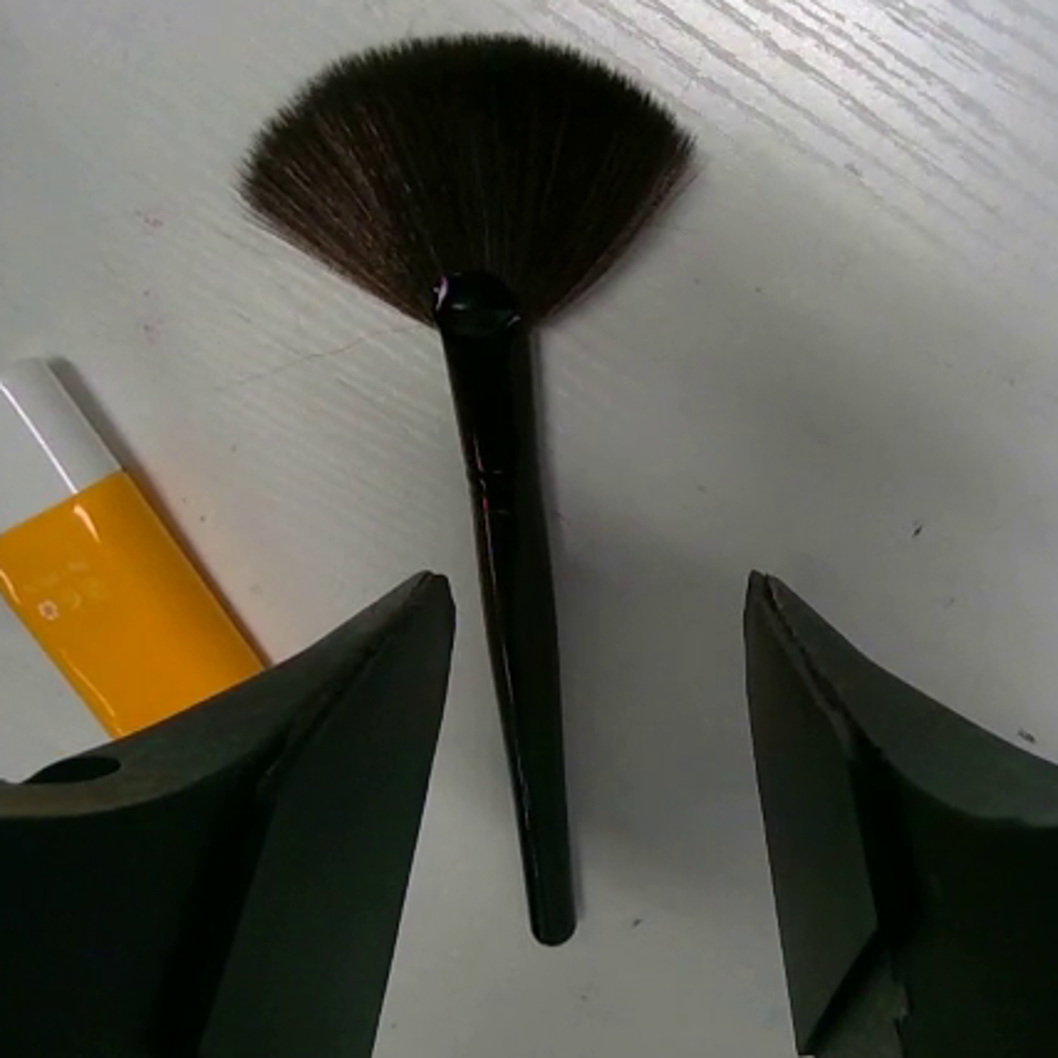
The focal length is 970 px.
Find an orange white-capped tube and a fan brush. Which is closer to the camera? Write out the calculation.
Orange white-capped tube: pixel (73, 546), depth ≈ 19.0 cm
Fan brush: pixel (469, 174), depth ≈ 16.1 cm
Compare the depths: 16.1 < 19.0
Closer to the camera: fan brush
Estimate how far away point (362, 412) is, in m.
0.192
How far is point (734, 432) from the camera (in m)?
0.185
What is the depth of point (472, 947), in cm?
23.4
